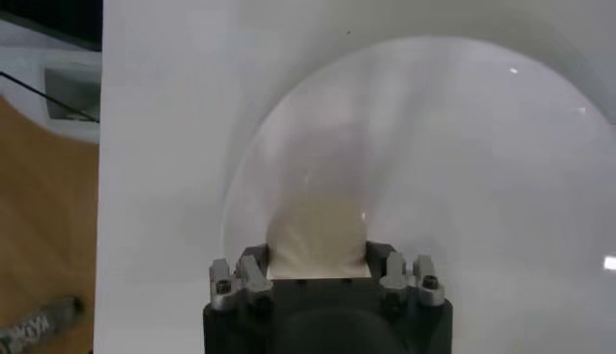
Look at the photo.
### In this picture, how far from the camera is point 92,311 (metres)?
1.054 metres

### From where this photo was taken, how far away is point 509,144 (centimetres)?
25.3 centimetres

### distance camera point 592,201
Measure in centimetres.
24.7 centimetres

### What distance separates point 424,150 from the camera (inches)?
10.1 inches

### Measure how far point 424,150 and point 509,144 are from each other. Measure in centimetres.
6.8 centimetres

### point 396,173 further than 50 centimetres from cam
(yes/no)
no

